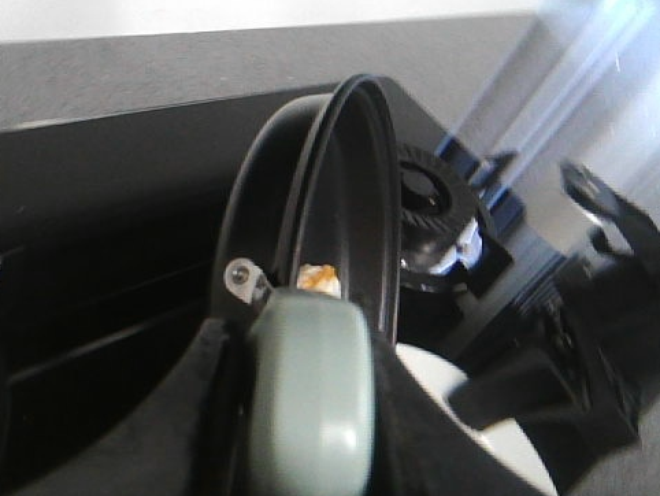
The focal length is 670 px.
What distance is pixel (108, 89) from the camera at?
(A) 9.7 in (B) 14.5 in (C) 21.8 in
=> (C)
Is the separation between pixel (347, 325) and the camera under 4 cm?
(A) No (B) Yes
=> (A)
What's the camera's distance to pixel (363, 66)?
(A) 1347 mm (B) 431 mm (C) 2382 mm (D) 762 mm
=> (D)
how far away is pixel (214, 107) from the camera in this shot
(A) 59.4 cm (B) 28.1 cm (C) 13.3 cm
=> (A)
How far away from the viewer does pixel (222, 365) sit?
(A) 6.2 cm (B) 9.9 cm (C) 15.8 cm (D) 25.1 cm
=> (B)
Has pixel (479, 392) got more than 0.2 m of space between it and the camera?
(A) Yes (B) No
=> (A)
